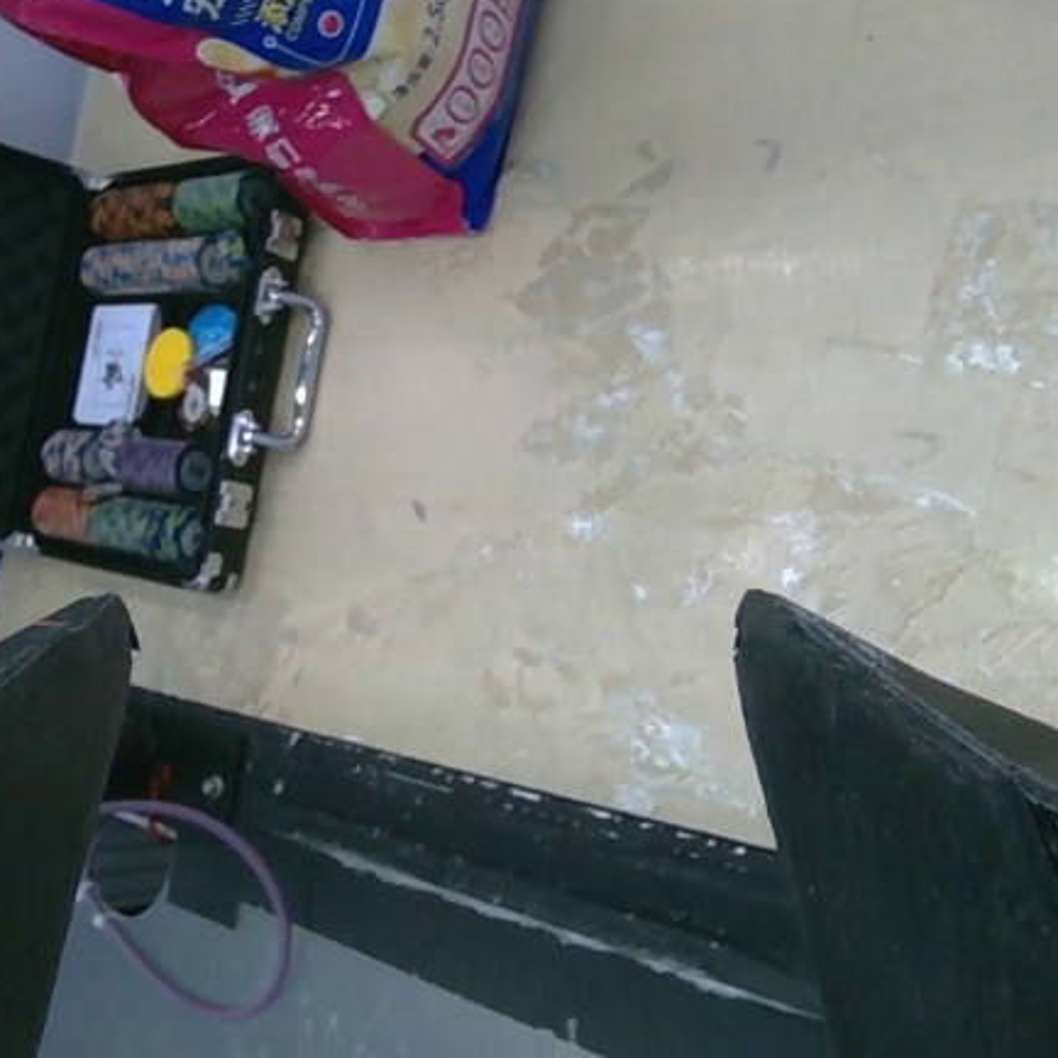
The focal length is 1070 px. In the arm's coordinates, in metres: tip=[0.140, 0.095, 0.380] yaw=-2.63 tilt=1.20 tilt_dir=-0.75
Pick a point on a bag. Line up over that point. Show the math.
Bag: pixel (304, 13)
Where the gripper would land: (983, 752)
Gap right in the picture ≈ -0.212 m
Gap up in the picture ≈ 0.338 m
Picture right, in the arm's axes = (cos(yaw), sin(yaw)) = (cos(-2.63), sin(-2.63)) = (-0.872, -0.490)
Picture up, in the arm's axes = (-sin(yaw), cos(yaw)) = (0.490, -0.872)
Move = gap right · picture right + gap up · picture up = -0.212 · (-0.872, -0.490) + 0.338 · (0.490, -0.872) = (0.350, -0.191) m
Goal = tip + move = (0.140, 0.095) + (0.350, -0.191) = (0.490, -0.096) m
Length of the move = √(0.350² + (-0.191)²) = 0.399 m
Lined up before the move (within 0.02 m)? 0.399 ≥ 0.02, so no
